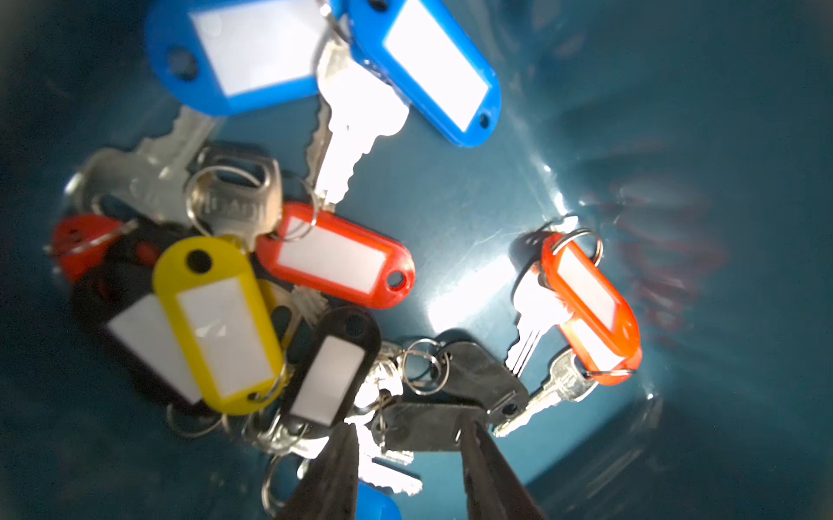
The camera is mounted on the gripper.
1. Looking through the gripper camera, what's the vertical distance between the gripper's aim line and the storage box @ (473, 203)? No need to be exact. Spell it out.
up: sixty-three millimetres
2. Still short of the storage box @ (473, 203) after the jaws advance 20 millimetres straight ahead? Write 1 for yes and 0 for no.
1
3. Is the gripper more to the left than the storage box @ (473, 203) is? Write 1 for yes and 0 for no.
1
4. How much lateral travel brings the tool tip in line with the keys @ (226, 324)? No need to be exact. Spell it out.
left: fifty-one millimetres
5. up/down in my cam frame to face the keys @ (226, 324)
up
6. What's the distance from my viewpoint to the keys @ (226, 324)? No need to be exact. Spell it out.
eighty millimetres
